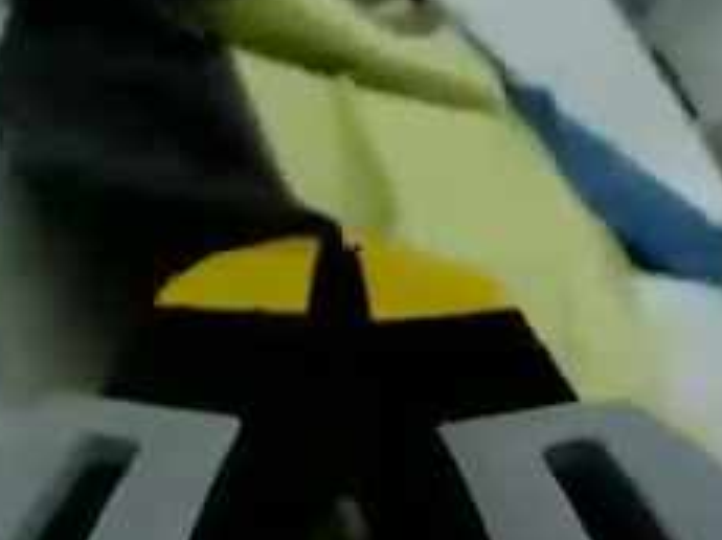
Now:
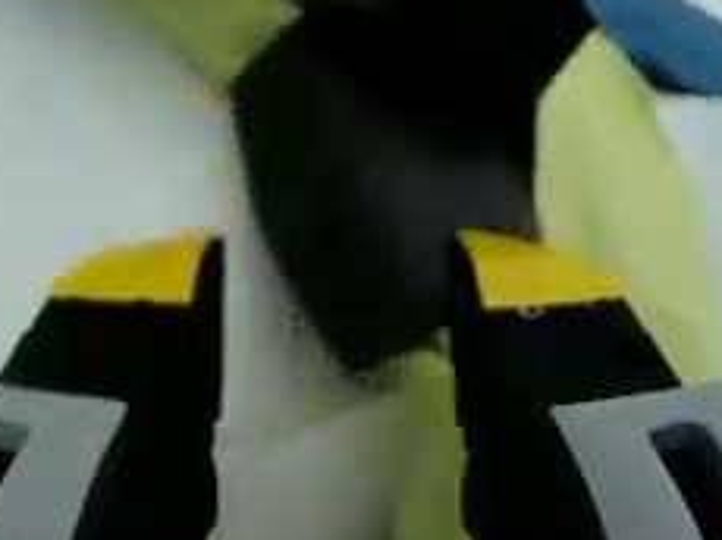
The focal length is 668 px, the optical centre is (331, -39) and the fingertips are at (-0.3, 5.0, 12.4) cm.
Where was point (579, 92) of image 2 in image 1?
[561, 254]
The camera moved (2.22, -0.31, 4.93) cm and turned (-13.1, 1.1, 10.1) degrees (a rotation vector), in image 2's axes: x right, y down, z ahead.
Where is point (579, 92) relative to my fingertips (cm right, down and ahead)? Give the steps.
Same point in image 1: (561, 254)
Lens distortion: too large to triangulate
Depth ≈ 29.0 cm
Right of the camera ≈ 11.5 cm
Down from the camera ≈ 6.1 cm
From the fingertips = (right, down, depth) - fingertips = (11.5, 6.1, 29.0) - (-0.3, 5.0, 12.4) = (11.8, 1.1, 16.6) cm
Between the fingers? no
